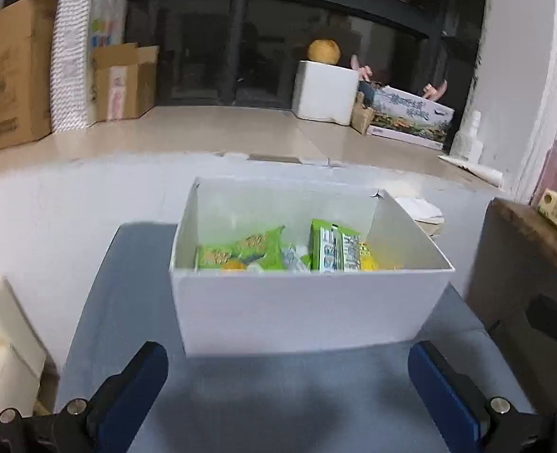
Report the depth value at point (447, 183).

approximately 55.5 centimeters

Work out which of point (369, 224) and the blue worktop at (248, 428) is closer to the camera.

the blue worktop at (248, 428)

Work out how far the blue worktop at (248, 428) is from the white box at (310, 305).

approximately 13.0 centimeters

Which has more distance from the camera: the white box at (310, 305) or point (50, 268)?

point (50, 268)

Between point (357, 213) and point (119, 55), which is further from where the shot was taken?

point (119, 55)

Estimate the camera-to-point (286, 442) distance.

approximately 20.8 centimeters

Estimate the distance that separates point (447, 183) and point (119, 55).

approximately 83.2 centimeters

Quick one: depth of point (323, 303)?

approximately 25.2 centimeters

